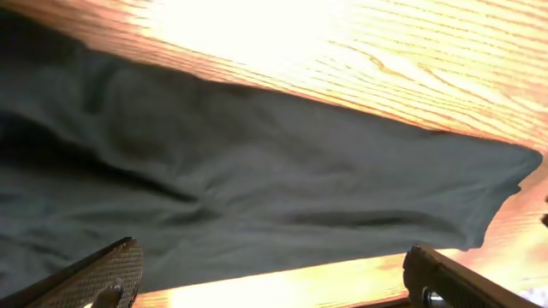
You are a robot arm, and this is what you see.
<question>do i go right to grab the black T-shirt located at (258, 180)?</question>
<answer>no</answer>
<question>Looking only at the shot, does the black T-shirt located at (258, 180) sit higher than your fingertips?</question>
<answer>yes</answer>
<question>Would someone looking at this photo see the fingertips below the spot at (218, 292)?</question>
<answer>no</answer>
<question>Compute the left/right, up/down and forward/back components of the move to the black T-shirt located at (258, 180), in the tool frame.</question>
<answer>left: 1.5 cm / down: 6.3 cm / forward: 14.9 cm</answer>
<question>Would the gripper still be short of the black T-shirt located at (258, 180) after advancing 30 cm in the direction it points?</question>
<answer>no</answer>
